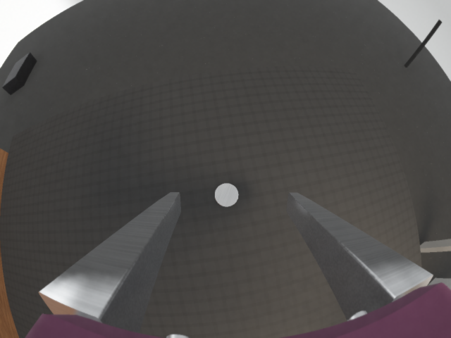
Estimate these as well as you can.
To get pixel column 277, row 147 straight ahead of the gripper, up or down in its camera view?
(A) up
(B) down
A

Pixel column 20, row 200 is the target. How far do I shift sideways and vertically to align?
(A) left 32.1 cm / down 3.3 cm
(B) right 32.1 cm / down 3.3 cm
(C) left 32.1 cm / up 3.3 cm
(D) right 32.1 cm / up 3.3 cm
A

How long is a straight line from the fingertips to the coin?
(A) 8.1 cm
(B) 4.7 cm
B

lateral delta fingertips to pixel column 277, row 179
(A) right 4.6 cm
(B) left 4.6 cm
A

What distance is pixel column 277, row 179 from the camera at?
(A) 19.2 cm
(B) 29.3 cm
A

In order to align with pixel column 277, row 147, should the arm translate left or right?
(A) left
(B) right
B

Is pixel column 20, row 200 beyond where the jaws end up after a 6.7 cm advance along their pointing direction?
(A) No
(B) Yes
A

